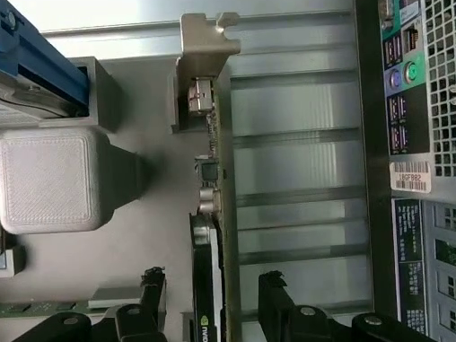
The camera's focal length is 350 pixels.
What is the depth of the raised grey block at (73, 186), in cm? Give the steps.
Real size ≈ 2.8 cm
Endpoints: (71, 128), (76, 231)
Size in pixels = √((76 - 71)² + (231 - 128)²) = 103 px
Distance from the camera = focal length × real size / size in pixels = 350 × 2.8 / 103 = 9.5 cm
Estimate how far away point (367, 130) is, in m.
0.22
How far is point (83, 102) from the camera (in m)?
0.19
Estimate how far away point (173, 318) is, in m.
0.24
